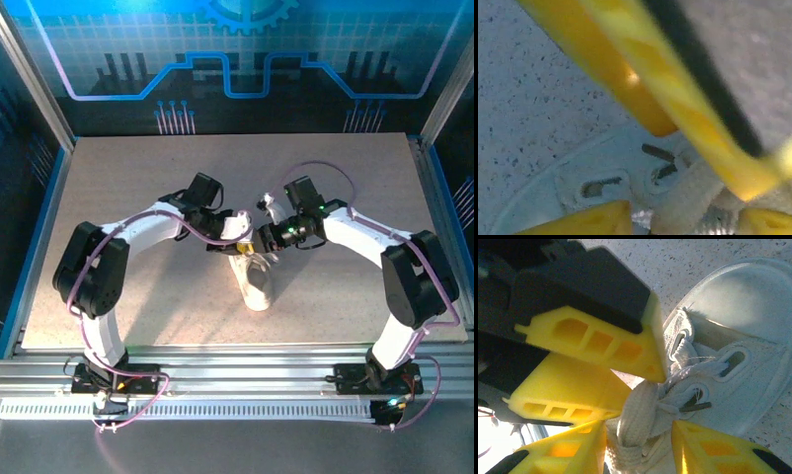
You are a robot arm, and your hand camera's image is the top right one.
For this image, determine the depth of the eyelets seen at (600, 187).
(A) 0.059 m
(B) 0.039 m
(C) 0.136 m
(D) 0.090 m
C
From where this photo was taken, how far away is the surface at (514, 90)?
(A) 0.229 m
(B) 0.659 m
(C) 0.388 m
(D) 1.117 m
A
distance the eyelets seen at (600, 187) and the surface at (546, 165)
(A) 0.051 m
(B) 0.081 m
B
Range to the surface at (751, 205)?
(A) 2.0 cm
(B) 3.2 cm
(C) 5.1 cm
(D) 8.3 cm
D
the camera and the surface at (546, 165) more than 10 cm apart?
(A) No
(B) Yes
B
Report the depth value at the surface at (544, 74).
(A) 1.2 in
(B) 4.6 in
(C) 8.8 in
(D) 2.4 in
C
